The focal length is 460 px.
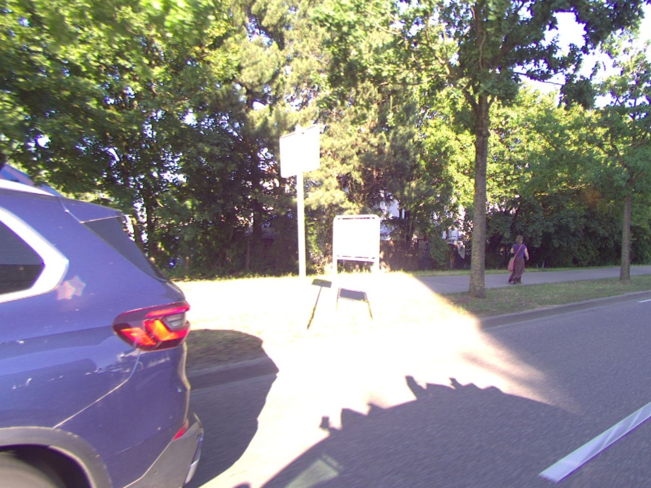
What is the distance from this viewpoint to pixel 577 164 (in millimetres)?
20310

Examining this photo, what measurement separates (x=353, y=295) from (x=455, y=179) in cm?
1524

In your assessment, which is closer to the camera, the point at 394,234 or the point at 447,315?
the point at 447,315

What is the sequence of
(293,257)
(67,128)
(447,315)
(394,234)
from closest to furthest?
(447,315)
(67,128)
(293,257)
(394,234)

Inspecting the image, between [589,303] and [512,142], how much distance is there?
2217 centimetres

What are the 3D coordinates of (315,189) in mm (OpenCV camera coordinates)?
(-424, -2171, 19108)

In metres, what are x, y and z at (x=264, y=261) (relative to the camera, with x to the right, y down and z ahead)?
(-2.78, 0.76, 21.14)

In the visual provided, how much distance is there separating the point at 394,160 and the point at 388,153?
14.9 inches

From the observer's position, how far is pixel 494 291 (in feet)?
40.7

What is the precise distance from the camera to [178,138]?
14.8 m

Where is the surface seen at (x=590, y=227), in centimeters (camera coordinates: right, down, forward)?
(1622, -97, 2813)

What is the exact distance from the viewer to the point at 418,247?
92.7 feet

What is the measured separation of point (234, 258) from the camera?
2000 cm

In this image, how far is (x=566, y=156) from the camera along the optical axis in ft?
61.4

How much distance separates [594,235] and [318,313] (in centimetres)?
2535

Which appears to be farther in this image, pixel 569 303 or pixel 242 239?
pixel 242 239

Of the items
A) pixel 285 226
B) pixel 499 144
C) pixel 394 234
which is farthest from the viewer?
pixel 394 234

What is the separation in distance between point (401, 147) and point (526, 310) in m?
12.2

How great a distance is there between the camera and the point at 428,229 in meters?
24.8

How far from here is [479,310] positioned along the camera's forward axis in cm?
874

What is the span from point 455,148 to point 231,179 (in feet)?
40.4

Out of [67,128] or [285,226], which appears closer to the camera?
[67,128]

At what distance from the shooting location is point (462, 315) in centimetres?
823
